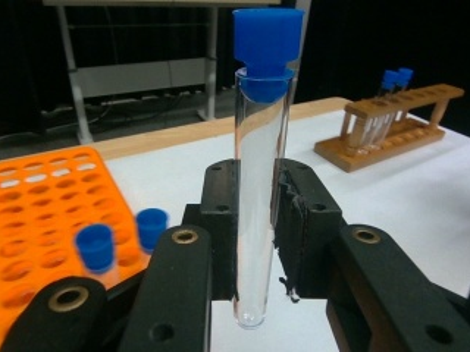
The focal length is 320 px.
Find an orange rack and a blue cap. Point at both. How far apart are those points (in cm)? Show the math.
Orange rack: pixel (28, 198), depth ≈ 26.7 cm
Blue cap: pixel (93, 238), depth ≈ 13.7 cm
Offset across the image ≈ 10.9 cm
Depth offset = 26.7 - 13.7 = 13.0 cm
Total distance = √(offset across the image² + depth offset²) = √(10.9² + 13.0²) = 17.0 cm
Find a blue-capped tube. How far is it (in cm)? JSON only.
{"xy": [268, 27], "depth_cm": 5.8}
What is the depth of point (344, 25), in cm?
134.9
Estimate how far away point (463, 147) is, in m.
0.521
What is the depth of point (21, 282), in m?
0.199
